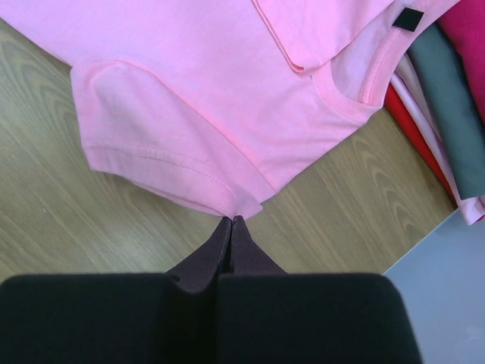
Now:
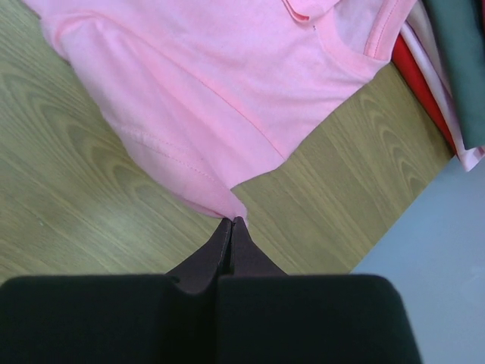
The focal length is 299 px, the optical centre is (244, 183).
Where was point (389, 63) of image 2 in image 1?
[382, 109]
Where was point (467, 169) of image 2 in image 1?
[469, 222]
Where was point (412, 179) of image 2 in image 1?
[409, 225]
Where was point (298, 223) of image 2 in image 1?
[281, 251]
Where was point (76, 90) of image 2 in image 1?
hidden
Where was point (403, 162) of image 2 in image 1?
[398, 207]
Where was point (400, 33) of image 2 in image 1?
[390, 83]
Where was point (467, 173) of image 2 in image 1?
[468, 227]
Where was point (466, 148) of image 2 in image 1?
[461, 197]
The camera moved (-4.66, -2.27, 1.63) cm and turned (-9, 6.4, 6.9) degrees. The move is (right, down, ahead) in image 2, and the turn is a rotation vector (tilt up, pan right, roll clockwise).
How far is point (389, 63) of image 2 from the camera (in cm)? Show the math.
Same point in image 1: (382, 109)
Lens distortion: small
Without the rotation = (382, 109) rotated by (9, -6.4, -6.9) degrees = (337, 47)
Disparity in x = 337 - 389 = -52 px
Pixels from centre = 337 - 244 = 93 px
Depth = (focal length × move right - pixels from centre × move ahead) / disparity = (299 × (-4.66) - 93 × 1.63) / (-52) = (-1393.34 - 151.59) / (-52) = -1544.93 / (-52) = 29.7 cm
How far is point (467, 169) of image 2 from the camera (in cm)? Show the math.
Same point in image 1: (469, 222)
Lens distortion: small
Without the rotation = (469, 222) rotated by (9, -6.4, -6.9) degrees = (420, 150)
Disparity in x = 420 - 467 = -47 px
Pixels from centre = 420 - 244 = 176 px
Depth = (focal length × move right - pixels from centre × move ahead) / disparity = (299 × (-4.66) - 176 × 1.63) / (-47) = (-1393.34 - 286.88) / (-47) = -1680.22 / (-47) = 35.7 cm
